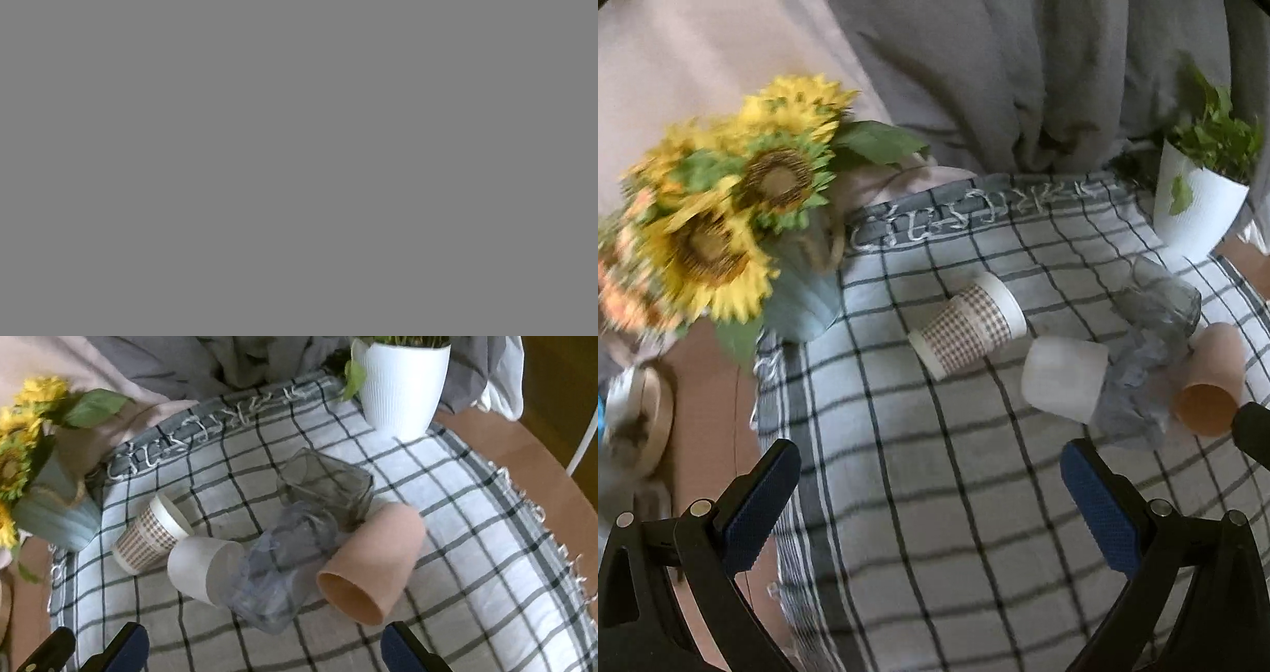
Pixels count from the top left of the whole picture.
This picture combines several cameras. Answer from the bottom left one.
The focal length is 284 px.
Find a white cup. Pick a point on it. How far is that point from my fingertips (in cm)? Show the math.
Where the fingertips would meet: at (266, 620), depth ≈ 12.9 cm
White cup: at (205, 572), depth ≈ 25.2 cm
Ahead = object depth - fingertip depth = 25.2 - 12.9 = 12.3 cm
Right of the fingertips ≈ -5.4 cm
Down from the fingertips ≈ -0.9 cm
Distance = √(ahead² + right² + down²) = √(12.3² + (-5.4)² + (-0.9)²) = 13.5 cm
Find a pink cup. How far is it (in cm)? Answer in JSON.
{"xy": [375, 567], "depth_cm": 21.1}
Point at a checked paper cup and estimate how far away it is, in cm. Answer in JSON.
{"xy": [150, 535], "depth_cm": 30.8}
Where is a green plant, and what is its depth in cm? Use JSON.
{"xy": [398, 379], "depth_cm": 27.3}
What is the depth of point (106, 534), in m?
0.405
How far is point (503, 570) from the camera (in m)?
0.232
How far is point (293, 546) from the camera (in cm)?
24.7
